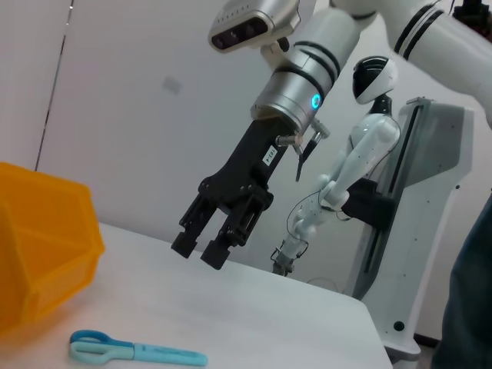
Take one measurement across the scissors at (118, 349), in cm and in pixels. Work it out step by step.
Real span ≈ 12.1 cm
Edge pixels: (70, 345), (206, 357)
Span in pixels = √((206 − 70)² + (357 − 345)²) = 137 px
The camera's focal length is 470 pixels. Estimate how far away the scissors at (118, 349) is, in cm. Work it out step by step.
Distance from the camera = focal length × real span ÷ span in pixels = 470 × 12.1 ÷ 137 = 41.5 cm
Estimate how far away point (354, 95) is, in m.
2.049
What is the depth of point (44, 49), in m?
0.759
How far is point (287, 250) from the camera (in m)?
2.009
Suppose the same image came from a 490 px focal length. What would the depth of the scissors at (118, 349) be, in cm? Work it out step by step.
Distance from the camera = focal length × real span ÷ span in pixels = 490 × 12.1 ÷ 137 = 43.3 cm
